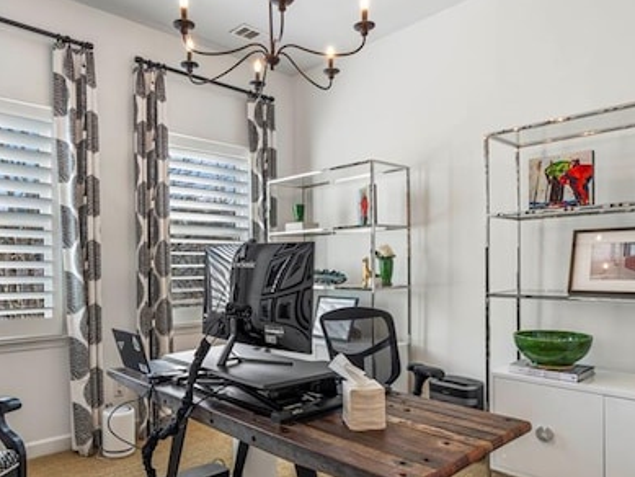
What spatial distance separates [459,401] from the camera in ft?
10.1

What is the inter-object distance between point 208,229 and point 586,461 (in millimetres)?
2947

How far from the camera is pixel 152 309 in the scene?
3534 mm

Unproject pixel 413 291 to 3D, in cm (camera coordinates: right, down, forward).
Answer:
(70, 40, 379)

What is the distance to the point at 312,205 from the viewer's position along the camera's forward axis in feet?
15.2

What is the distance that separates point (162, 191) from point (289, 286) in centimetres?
216

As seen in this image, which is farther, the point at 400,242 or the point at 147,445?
the point at 400,242

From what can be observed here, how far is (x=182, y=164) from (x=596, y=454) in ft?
10.7

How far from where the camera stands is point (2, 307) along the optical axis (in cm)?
292

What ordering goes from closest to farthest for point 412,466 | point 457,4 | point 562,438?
point 412,466, point 562,438, point 457,4

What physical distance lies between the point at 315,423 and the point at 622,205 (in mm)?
1936

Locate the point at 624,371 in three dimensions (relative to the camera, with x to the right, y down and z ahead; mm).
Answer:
(1634, 724, 2820)

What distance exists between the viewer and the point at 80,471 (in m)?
2.82

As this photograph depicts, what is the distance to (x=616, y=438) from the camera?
240 cm

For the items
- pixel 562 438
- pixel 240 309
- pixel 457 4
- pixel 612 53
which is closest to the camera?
pixel 240 309

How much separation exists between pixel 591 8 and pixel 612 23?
157 millimetres

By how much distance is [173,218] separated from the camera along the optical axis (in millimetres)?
3847

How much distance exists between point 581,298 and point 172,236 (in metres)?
2.74

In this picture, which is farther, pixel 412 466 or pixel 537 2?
pixel 537 2

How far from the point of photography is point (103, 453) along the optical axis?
10.0ft

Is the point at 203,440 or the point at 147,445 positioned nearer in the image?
the point at 147,445

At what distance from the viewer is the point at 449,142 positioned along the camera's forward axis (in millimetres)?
3669

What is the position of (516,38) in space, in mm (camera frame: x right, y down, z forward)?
(1228, -1238, 3389)
